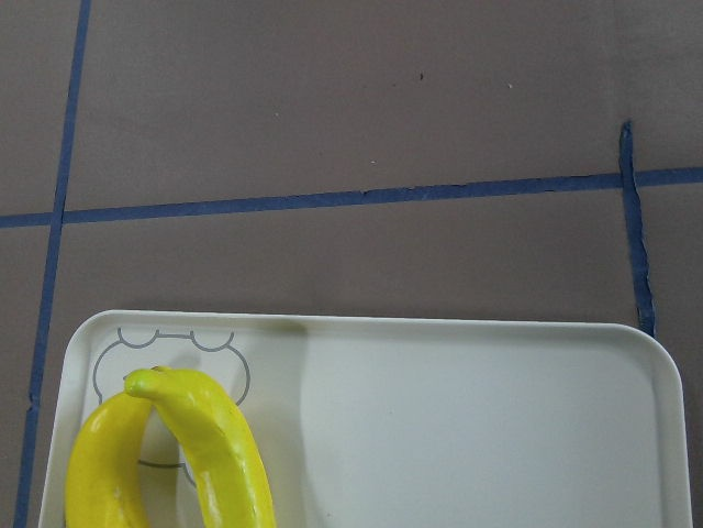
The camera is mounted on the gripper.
What's the depth of point (386, 198) in this frame?
1. 344 mm
2. 239 mm
1. 344 mm
How far off is point (602, 69) from whoever took this picture?
1. 212 mm
2. 335 mm
3. 528 mm
4. 832 mm
2. 335 mm
If you measured from the camera, would point (131, 385) or point (349, 435) be closer?
1. point (349, 435)
2. point (131, 385)
2. point (131, 385)
Please determine how far apart point (307, 420) and point (163, 176) are.
1. 68 mm
2. 119 mm
3. 208 mm
3. 208 mm
